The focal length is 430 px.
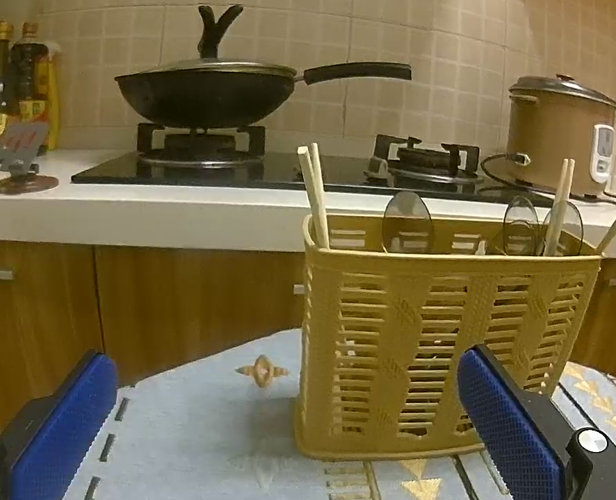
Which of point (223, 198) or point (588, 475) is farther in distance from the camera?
point (223, 198)

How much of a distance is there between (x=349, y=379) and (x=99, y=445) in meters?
0.17

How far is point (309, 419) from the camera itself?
0.813 ft

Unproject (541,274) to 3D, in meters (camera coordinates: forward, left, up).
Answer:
(0.212, -0.129, -0.015)

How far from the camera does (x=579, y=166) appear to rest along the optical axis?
73.9 centimetres

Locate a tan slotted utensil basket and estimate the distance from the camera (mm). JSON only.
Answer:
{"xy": [442, 344], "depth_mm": 225}

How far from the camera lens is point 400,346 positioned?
225 millimetres

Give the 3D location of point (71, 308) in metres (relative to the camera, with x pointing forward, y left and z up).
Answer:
(0.444, 0.275, -0.071)

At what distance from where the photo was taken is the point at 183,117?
0.62m

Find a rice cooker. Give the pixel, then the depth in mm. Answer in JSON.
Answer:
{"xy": [560, 136], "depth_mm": 742}

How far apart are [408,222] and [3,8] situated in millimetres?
1099

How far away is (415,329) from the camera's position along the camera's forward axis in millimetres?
220

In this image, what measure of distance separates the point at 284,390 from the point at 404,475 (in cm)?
11.8

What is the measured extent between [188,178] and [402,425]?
0.40 metres

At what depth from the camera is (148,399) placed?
0.29 m

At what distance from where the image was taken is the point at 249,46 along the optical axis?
2.961ft

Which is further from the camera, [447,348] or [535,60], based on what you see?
[535,60]

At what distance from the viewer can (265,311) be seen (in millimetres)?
479

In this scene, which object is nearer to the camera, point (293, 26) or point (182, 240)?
point (182, 240)

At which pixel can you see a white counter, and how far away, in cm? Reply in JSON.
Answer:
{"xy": [80, 212], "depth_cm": 40.1}
